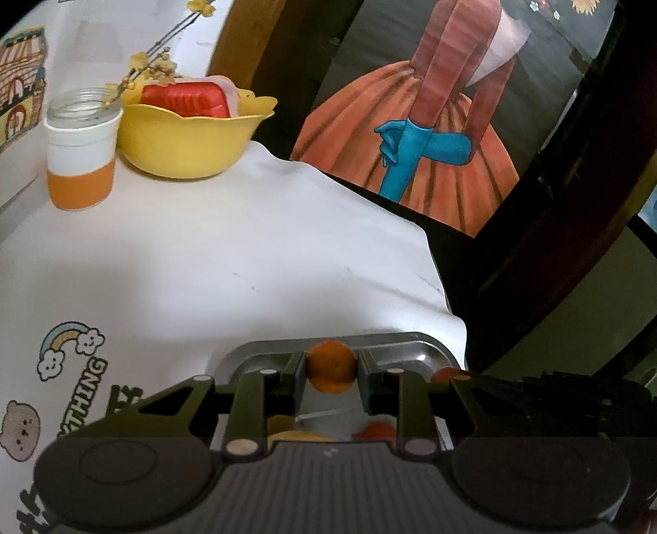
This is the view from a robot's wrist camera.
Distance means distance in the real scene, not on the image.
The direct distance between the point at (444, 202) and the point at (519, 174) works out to 9.9 in.
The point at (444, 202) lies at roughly 30.9 in from the camera.
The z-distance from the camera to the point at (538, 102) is 21.9 in.
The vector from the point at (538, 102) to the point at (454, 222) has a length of 17.6 in.
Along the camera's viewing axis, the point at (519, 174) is 28.0 in out.
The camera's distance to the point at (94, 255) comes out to 7.9 in.
